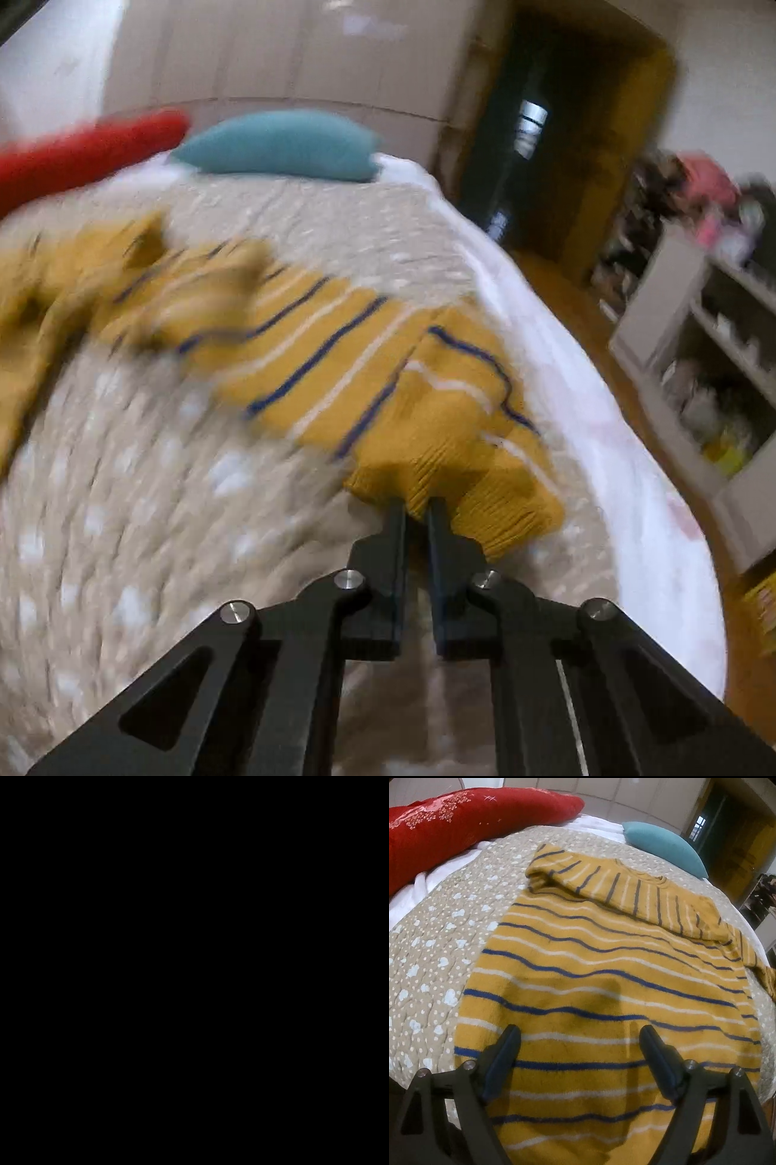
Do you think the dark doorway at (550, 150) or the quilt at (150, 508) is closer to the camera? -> the quilt
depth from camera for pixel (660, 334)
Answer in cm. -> approx. 119.9cm
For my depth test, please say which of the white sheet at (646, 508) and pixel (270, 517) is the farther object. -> the white sheet at (646, 508)
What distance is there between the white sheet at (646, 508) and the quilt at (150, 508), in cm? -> approx. 24.7cm
